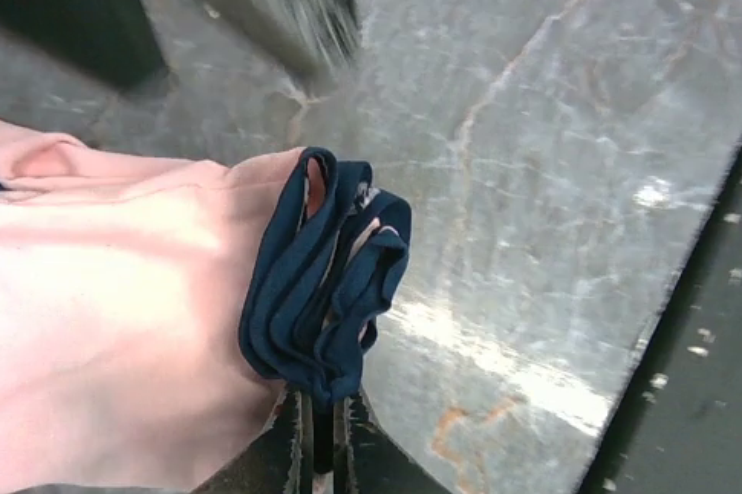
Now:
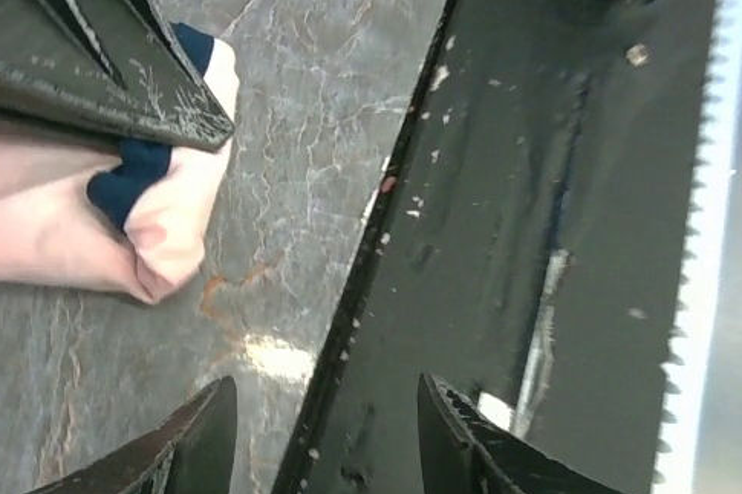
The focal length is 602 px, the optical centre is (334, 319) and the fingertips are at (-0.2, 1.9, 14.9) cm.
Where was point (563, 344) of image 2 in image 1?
out of view
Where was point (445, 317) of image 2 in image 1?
[719, 491]
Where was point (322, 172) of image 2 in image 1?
[594, 283]
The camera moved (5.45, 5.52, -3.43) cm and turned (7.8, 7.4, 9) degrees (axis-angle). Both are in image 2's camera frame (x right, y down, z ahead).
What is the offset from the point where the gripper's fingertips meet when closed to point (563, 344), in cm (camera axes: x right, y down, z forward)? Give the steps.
In image 1: out of view, so can't triangulate
Estimated depth ≈ 20.5 cm
Right of the camera = (x − centre x) × depth ÷ focal length = (563 − 334) × 20.5 ÷ 602 = 7.8 cm
Down from the camera = (y − centre y) × depth ÷ focal length = (344 − 319) × 20.5 ÷ 602 = 0.9 cm
Offset = (right, down, depth) − fingertips = (7.8, 0.9, 20.5) − (-0.2, 1.9, 14.9) = (8.0, -1.0, 5.6) cm
Is that point where the fingertips would close? no
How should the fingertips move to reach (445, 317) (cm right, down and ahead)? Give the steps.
In image 1: (719, 491)
Lens distortion: small
Corrected for the turn = (719, 491) rotated by (-7.8, -7.4, -9) degrees = (657, 511)
Parallax in x = 657 − 445 = 212 px
Pixels from centre = 657 − 334 = 323 px
Depth = (focal length × move right − pixels from centre × move ahead) ÷ parallax = (602 × 5.45 − 323 × (-3.43)) ÷ 212 = (3280.9 − (-1107.89)) ÷ 212 = 4388.79 ÷ 212 = 20.7 cm
Right of the camera = (x − centre x) × depth ÷ focal length = (445 − 334) × 20.7 ÷ 602 = 3.8 cm
Down from the camera = (y − centre y) × depth ÷ focal length = (317 − 319) × 20.7 ÷ 602 = -0.1 cm
Offset = (right, down, depth) − fingertips = (3.8, -0.1, 20.7) − (-0.2, 1.9, 14.9) = (4.0, -2.0, 5.8) cm
Is that point where the fingertips would close? no
